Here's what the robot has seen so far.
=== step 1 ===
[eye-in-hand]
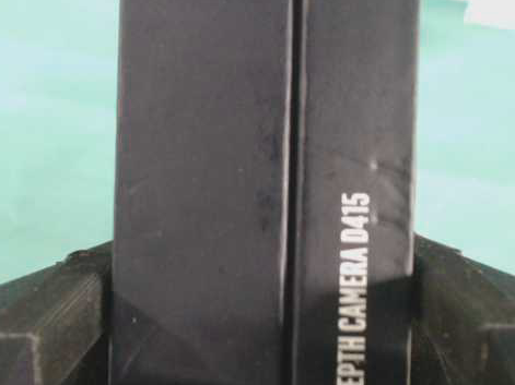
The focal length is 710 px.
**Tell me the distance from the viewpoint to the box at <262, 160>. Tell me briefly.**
0.120 m, roughly.

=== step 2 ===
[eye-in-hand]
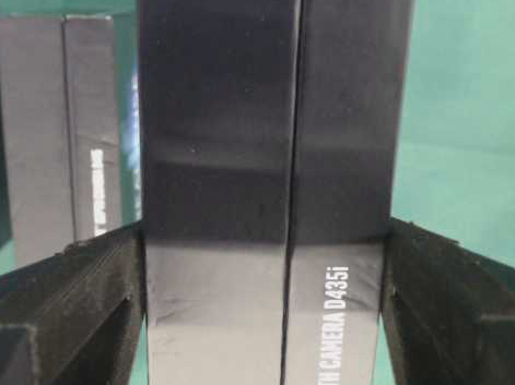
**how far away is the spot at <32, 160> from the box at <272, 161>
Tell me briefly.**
Around 0.228 m, point to point.

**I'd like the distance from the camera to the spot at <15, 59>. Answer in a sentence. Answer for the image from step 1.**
It's 0.455 m away.

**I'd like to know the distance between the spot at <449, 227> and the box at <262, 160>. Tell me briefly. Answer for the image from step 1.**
About 0.359 m apart.

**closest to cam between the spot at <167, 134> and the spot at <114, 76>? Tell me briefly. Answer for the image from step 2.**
The spot at <167, 134>.

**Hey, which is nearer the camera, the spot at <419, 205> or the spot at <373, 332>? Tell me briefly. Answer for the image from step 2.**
Closer: the spot at <373, 332>

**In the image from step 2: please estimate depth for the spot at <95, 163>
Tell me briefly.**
Depth: 0.337 m.

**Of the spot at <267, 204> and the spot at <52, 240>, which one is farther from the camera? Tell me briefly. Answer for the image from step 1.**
Looks like the spot at <52, 240>.

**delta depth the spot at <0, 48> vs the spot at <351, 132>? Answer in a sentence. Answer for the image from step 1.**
The spot at <0, 48> sits 0.333 m further back.

